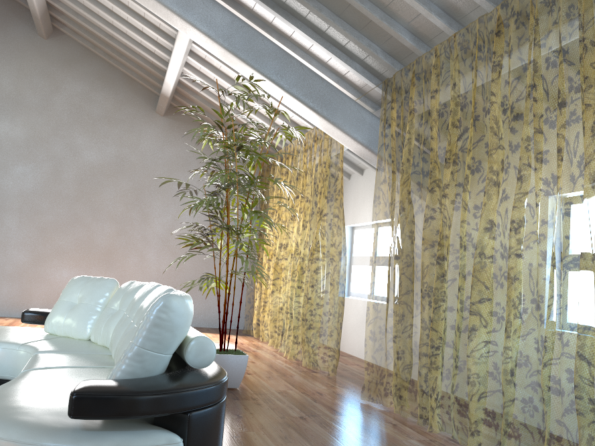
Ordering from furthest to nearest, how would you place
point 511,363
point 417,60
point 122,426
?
point 511,363 → point 417,60 → point 122,426

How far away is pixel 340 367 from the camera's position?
6.12 metres

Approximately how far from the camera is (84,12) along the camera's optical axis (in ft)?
24.4

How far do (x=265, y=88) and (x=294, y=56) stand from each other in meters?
0.56

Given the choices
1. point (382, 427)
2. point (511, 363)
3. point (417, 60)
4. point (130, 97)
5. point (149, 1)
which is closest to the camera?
point (382, 427)

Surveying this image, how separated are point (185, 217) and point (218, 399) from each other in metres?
7.27

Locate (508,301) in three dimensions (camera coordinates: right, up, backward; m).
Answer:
(4.05, -1.49, -11.43)

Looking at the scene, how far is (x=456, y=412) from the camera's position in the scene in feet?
25.3

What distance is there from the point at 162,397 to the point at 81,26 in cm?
761

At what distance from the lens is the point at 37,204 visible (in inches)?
338

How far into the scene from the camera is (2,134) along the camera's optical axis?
849cm

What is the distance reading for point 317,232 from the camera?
837 inches

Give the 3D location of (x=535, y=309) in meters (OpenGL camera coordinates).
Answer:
(3.11, -1.13, -7.81)

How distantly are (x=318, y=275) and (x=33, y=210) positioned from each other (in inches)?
487

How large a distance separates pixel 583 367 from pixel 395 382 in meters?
3.54

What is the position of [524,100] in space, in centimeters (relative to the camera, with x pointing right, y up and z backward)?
(340, 183, -891)

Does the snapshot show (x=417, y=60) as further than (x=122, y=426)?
Yes

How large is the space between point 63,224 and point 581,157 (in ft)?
23.8

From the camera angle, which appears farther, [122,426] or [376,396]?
[376,396]

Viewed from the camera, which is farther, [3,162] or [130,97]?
[130,97]

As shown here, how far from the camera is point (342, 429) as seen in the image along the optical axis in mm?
3609

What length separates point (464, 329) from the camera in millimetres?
9070

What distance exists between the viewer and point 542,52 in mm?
8119
